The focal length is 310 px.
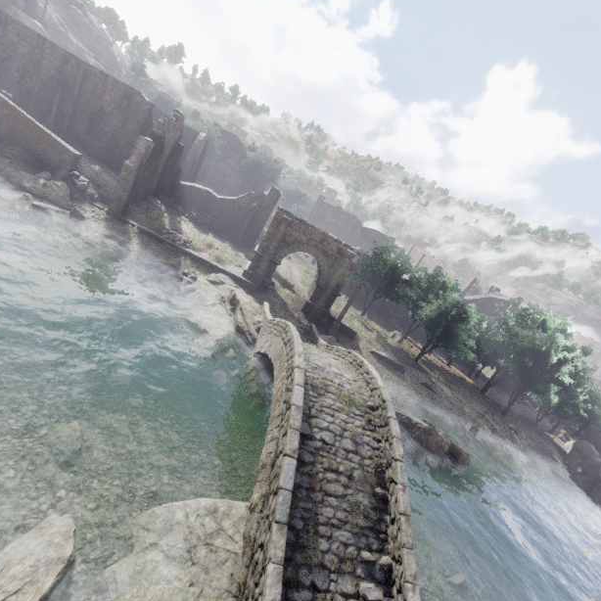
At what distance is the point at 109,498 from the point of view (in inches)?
328

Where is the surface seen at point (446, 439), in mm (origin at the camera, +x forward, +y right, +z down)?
(19382, 9134, 8707)

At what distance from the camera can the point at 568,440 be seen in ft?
131

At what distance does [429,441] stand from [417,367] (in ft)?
46.0

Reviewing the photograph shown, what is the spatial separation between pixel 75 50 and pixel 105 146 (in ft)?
133

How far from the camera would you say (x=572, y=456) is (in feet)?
121

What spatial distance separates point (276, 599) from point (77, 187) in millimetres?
25455

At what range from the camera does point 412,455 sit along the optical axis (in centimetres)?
1899

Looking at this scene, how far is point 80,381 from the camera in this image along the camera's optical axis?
37.6 feet

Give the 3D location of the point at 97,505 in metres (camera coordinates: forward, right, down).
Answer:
(8.02, -5.24, 5.29)

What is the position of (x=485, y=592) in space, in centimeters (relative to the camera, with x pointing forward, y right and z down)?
(1292, 778, 1226)

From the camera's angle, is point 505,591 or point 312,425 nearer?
point 312,425

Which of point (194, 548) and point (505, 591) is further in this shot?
point (505, 591)

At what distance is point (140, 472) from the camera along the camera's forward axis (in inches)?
374

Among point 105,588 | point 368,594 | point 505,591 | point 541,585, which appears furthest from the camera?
point 541,585

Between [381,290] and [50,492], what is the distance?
31605 mm

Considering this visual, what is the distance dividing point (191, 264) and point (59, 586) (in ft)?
61.9

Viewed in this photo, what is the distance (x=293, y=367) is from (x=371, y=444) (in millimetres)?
3646

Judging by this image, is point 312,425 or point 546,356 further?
point 546,356

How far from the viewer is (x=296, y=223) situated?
24.1 meters

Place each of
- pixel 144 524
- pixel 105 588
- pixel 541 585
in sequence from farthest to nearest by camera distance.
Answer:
1. pixel 541 585
2. pixel 144 524
3. pixel 105 588

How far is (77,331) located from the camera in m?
13.8

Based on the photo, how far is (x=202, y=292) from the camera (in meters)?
20.5
